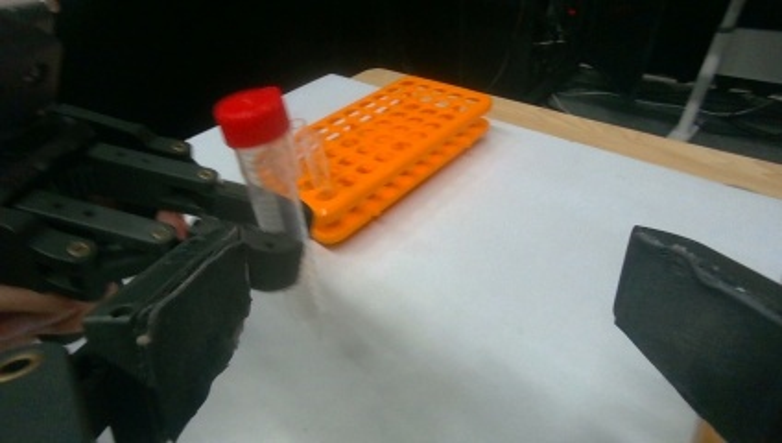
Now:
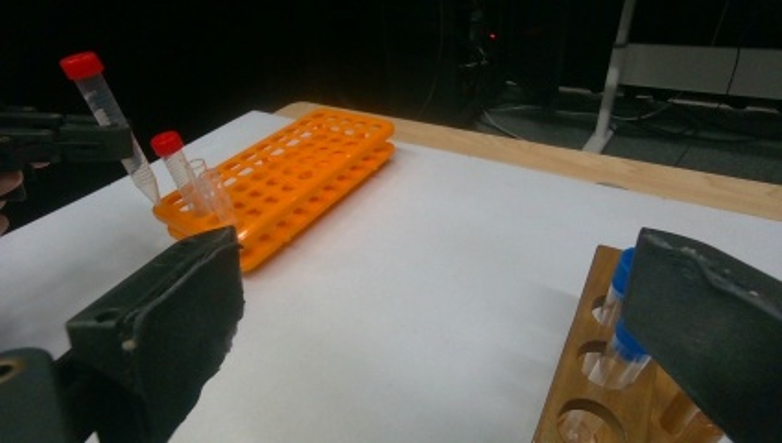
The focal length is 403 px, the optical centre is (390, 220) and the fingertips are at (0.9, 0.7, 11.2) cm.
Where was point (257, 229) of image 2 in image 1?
[348, 200]
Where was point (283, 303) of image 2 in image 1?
[369, 282]
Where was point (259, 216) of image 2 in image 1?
[350, 187]
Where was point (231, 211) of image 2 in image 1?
[324, 177]
